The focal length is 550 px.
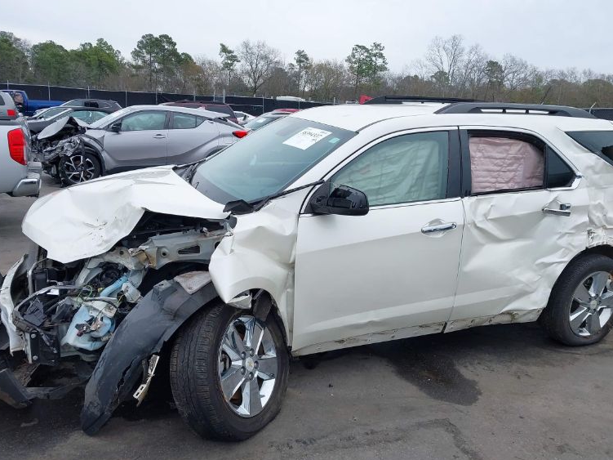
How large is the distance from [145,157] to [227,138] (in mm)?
1937

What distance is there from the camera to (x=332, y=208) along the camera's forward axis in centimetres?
324

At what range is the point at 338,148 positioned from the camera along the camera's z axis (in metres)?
3.57

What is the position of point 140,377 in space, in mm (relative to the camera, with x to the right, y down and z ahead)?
(-886, 790, 2968)

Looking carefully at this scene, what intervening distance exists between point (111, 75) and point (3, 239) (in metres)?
59.1

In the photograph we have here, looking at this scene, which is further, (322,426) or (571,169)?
(571,169)

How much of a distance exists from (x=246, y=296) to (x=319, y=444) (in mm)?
960

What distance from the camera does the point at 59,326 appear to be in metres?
3.06

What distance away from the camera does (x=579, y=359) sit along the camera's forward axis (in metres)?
4.37

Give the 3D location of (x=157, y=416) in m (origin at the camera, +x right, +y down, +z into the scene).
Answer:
(-0.89, 1.12, 3.34)

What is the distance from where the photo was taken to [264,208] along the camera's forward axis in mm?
3295

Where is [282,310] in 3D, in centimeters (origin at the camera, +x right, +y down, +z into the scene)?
(-14, 47, 325)

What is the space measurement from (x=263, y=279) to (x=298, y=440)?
3.13 ft

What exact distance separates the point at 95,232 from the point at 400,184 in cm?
192

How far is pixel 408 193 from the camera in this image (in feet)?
12.0

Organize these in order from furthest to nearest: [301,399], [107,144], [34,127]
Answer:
1. [34,127]
2. [107,144]
3. [301,399]

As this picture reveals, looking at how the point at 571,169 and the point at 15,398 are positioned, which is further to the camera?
the point at 571,169

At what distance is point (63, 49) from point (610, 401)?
80.6 meters

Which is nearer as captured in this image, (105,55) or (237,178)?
(237,178)

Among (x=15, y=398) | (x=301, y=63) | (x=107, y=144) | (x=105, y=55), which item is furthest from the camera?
(x=105, y=55)

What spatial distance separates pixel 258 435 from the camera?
3.19 meters

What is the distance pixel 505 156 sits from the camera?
4008mm

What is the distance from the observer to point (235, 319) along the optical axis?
3.11m
